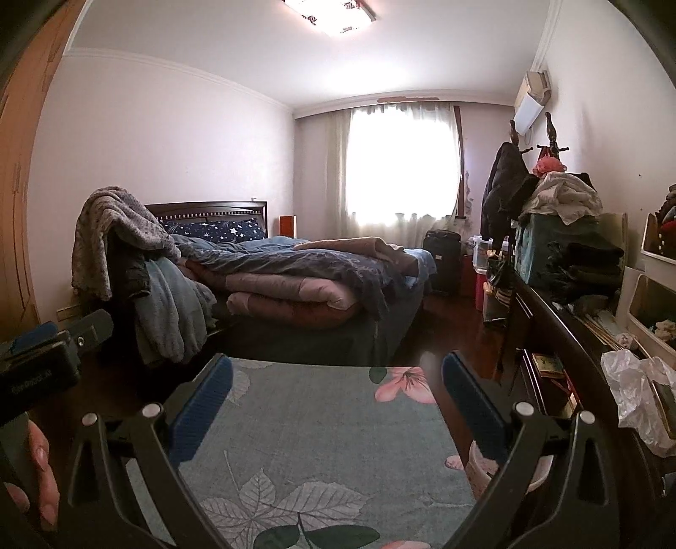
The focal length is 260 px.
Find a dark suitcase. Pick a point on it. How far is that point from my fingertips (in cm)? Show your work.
Where the fingertips would meet: pixel (341, 352), depth ~ 12.9 cm
Dark suitcase: pixel (442, 260), depth ~ 280.3 cm
Ahead = object depth - fingertip depth = 280.3 - 12.9 = 267.4 cm
Right of the fingertips ~ 117.3 cm
Down from the fingertips ~ -26.6 cm
Straight-line distance = sqrt(ahead**2 + right**2 + down**2) = sqrt(267.4**2 + 117.3**2 + (-26.6)**2) = 293.2 cm
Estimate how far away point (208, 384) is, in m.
0.083
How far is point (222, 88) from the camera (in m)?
2.154
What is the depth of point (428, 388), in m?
0.550
